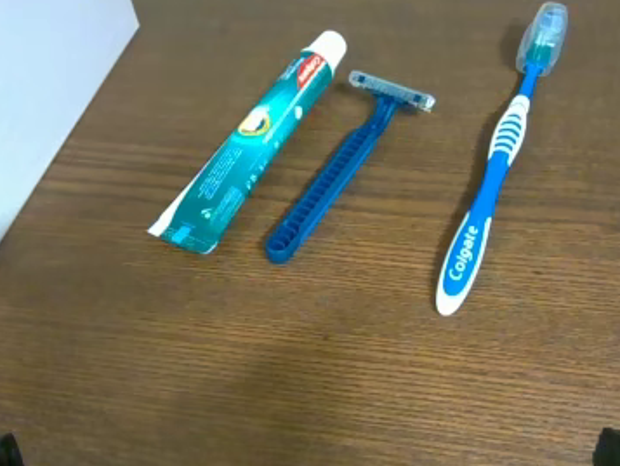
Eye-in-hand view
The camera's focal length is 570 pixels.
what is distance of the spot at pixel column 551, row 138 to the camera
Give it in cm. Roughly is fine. That's 28 cm.
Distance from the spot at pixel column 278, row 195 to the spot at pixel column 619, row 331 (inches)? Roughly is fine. About 6 in, straight-line.
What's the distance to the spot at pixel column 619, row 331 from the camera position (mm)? I'd say 216 mm.
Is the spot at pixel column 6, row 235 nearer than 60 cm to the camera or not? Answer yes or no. yes
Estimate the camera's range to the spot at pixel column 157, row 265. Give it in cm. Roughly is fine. 25 cm, roughly.
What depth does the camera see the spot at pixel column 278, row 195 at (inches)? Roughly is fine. Looks like 11 in.
